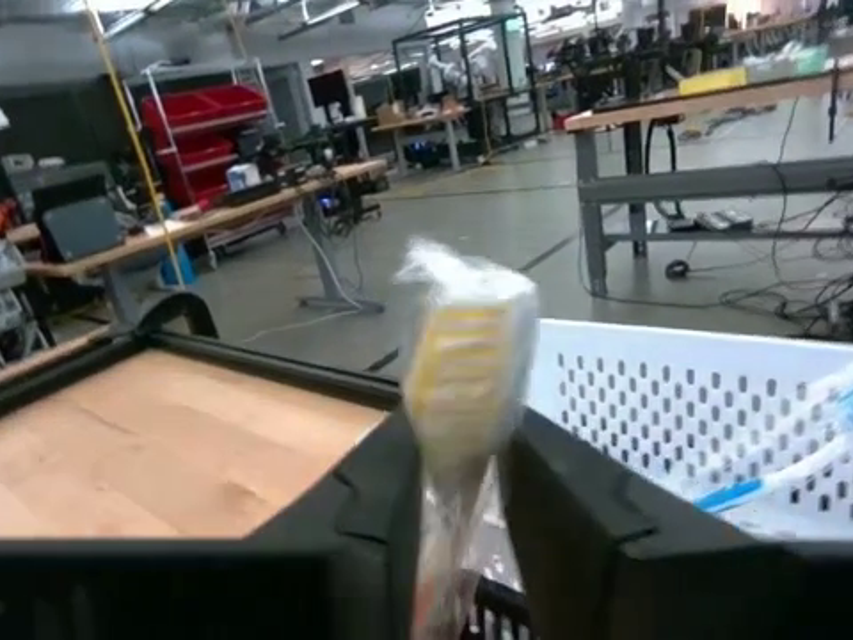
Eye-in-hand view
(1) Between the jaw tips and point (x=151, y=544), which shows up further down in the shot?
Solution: Point (x=151, y=544) is further down in the shot.
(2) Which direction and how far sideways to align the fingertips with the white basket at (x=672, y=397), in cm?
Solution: That's 12.0cm to the right.
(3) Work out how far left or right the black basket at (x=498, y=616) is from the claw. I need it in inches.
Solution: Something like 0.9in to the right.
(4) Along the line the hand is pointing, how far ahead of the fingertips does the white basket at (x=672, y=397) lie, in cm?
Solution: 15.0cm ahead.
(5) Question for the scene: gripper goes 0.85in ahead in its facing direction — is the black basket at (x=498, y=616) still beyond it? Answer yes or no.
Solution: yes
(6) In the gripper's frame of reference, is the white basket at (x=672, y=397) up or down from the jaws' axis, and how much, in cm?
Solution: You'd move 7.5cm down.
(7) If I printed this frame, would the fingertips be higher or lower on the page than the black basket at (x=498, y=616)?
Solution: The fingertips are higher in the frame.
